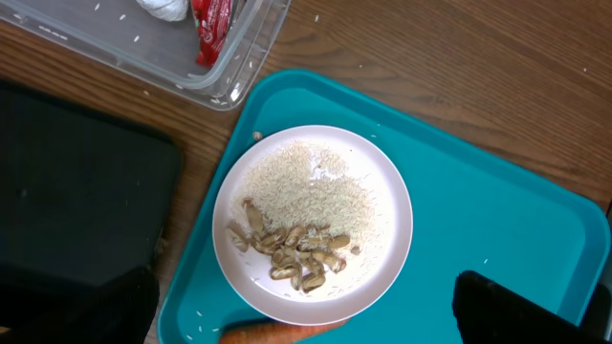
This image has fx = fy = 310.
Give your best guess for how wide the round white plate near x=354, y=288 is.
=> Close to 18.6 centimeters.
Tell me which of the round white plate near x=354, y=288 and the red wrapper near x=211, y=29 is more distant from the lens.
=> The round white plate.
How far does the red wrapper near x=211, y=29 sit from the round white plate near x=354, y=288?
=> Just about 26.6 centimeters.
